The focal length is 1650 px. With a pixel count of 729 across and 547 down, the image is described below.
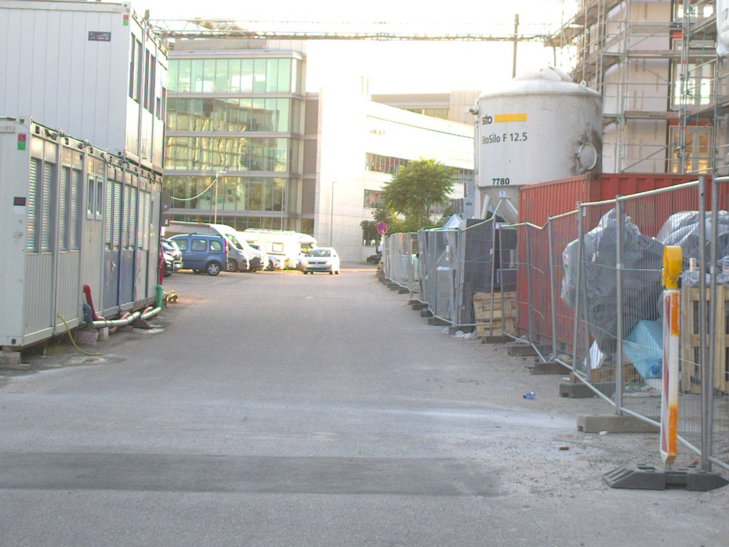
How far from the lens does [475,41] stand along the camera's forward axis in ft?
126

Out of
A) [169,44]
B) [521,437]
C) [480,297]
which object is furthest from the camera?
[169,44]

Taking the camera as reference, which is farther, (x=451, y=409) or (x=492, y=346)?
(x=492, y=346)

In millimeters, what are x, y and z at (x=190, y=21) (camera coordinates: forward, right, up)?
(38275, -4039, 5801)

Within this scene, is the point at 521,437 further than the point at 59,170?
No

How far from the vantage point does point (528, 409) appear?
16483 millimetres

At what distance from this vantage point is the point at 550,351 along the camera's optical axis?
2362 centimetres

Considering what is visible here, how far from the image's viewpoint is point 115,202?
89.0 feet

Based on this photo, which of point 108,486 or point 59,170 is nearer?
point 108,486

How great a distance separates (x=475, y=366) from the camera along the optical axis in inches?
885

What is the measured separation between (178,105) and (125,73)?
272 inches

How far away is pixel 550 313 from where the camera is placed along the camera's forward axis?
23.3m

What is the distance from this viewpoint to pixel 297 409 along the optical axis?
1619 centimetres

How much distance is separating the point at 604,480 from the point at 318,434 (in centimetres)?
341

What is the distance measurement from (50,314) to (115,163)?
6.28m

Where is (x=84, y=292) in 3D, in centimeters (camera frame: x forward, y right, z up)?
(2407, -409, -28)

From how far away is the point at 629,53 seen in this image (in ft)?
179

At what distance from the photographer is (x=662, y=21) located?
55.3 metres

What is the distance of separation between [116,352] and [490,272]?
912 cm

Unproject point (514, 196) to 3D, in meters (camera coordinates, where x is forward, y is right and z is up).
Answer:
(32.48, 2.95, 1.49)

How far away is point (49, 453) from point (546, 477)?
3.69 m

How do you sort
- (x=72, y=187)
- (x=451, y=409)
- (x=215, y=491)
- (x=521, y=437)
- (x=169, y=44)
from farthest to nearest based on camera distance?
(x=169, y=44) > (x=72, y=187) > (x=451, y=409) > (x=521, y=437) > (x=215, y=491)

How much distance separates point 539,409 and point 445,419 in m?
1.44
